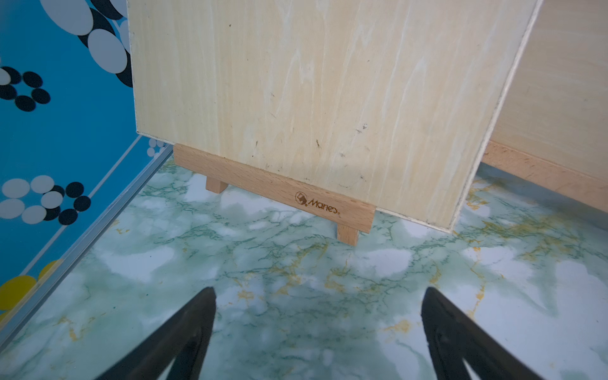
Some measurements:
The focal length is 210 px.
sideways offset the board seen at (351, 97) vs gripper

26 mm right

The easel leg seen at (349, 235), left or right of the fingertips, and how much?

32 mm right

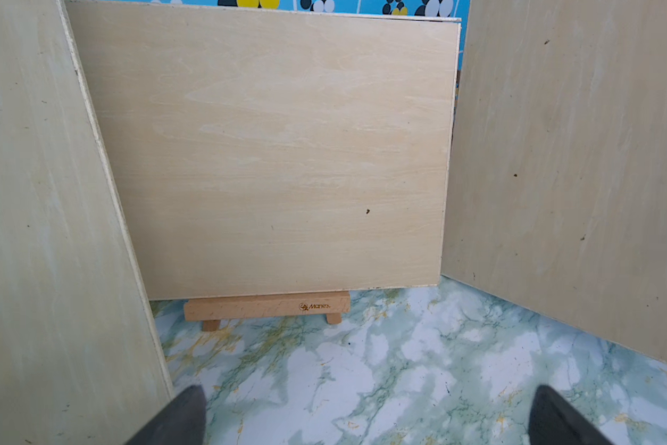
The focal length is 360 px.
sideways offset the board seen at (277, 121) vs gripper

91 mm left

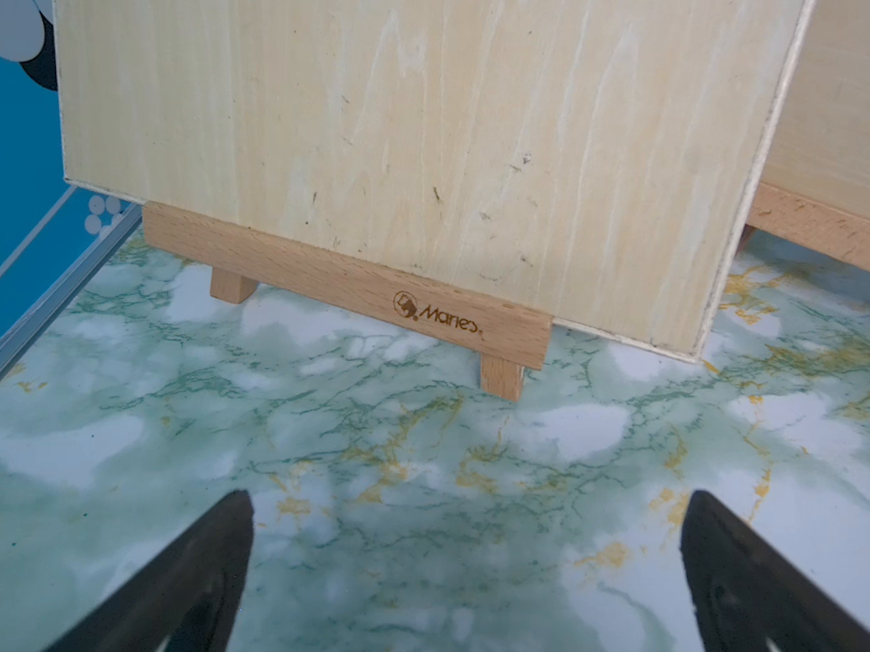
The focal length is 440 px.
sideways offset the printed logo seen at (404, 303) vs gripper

21 mm left

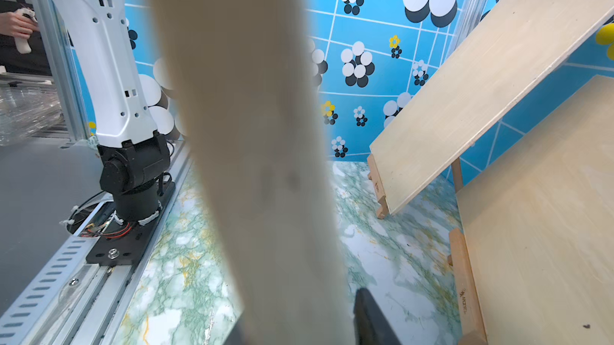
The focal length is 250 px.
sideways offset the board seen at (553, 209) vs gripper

324 mm right

